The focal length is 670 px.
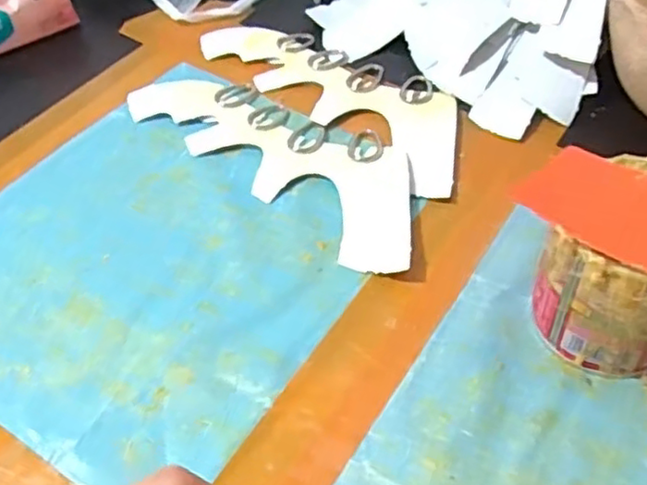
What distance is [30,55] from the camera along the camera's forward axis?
19.73 inches

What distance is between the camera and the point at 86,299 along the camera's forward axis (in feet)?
1.136

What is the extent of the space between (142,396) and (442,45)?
291mm

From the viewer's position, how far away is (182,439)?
11.43 inches

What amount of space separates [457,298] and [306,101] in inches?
6.88

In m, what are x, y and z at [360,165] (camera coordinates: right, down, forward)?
(0.021, -0.045, 0.387)

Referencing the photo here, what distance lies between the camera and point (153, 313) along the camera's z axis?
0.335 meters

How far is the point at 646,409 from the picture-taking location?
0.284 metres

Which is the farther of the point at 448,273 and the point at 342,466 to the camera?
the point at 448,273

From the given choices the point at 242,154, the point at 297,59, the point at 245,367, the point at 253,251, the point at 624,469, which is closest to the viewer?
the point at 624,469

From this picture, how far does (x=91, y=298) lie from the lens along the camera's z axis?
13.64 inches

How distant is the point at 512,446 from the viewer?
0.278 meters

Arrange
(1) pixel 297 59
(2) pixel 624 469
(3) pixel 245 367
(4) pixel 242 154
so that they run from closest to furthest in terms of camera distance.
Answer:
1. (2) pixel 624 469
2. (3) pixel 245 367
3. (4) pixel 242 154
4. (1) pixel 297 59

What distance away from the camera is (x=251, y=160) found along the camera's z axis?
0.400m

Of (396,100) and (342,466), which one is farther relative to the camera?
(396,100)

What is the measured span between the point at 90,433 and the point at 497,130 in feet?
0.909

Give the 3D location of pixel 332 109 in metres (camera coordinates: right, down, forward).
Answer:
(0.006, -0.084, 0.421)

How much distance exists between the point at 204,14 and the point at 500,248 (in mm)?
300

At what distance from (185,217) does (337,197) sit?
8.6 centimetres

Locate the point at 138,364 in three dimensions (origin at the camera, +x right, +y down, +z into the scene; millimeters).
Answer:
(-88, 58, 317)

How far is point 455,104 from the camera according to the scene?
0.419 m

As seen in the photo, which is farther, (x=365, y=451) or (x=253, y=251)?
(x=253, y=251)

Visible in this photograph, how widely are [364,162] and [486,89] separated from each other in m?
0.099
